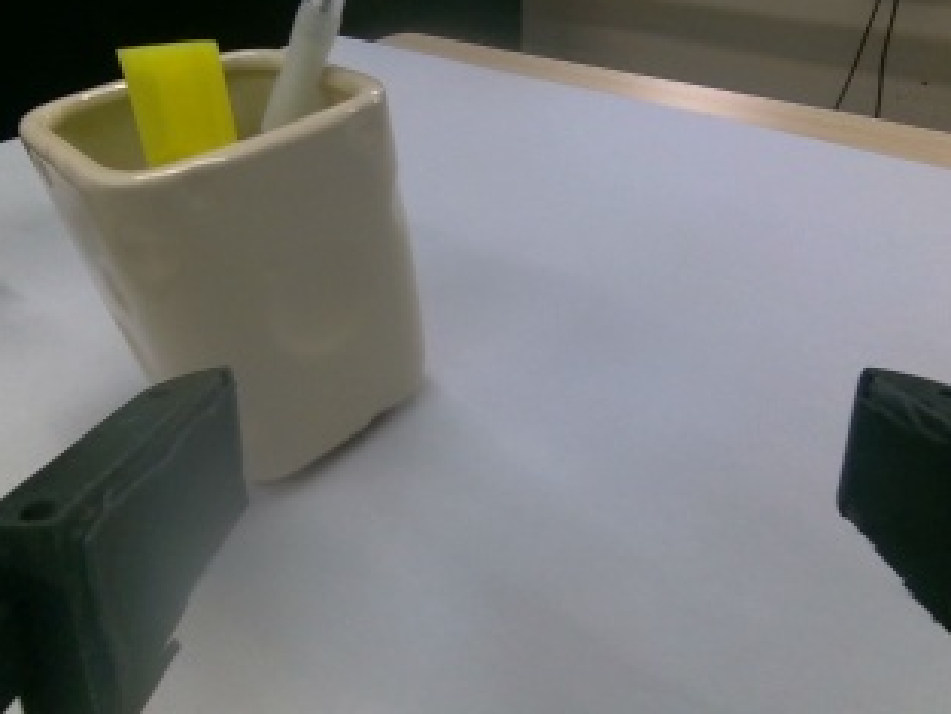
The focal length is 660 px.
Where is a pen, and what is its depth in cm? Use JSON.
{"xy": [308, 44], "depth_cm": 18.0}
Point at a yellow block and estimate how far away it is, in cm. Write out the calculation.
Pixel: (180, 89)
Opposite edges: (131, 109), (225, 85)
Apparent size = √((225 - 131)² + (109 - 85)²) = 97 px
True size ≈ 2.4 cm
Distance = focal length × true size / apparent size = 660 × 2.4 / 97 = 16.3 cm
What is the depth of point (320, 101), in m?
0.19
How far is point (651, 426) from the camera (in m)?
0.22
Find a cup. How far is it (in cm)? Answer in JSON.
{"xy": [247, 244], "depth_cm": 15.8}
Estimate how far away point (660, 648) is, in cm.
16.3
